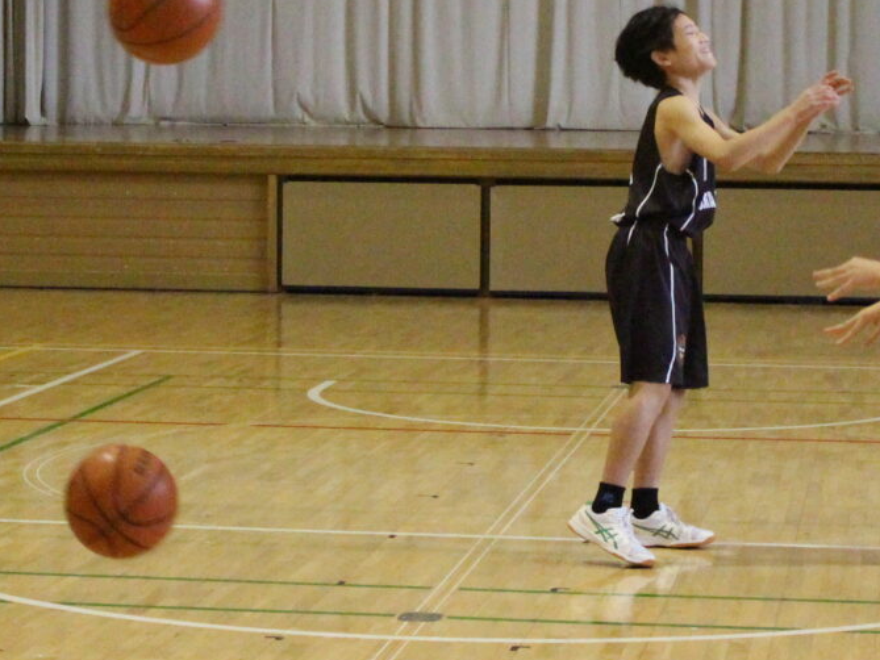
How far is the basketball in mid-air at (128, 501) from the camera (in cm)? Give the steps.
Endpoints: (64, 501), (179, 501)
Real size ≈ 23.9 cm
Size in pixels = 179 - 64 = 115 px
Focal length ≈ 2380 px
Depth = focal length * real size / size in pixels = 2380 * 23.9 / 115 = 494.6 cm
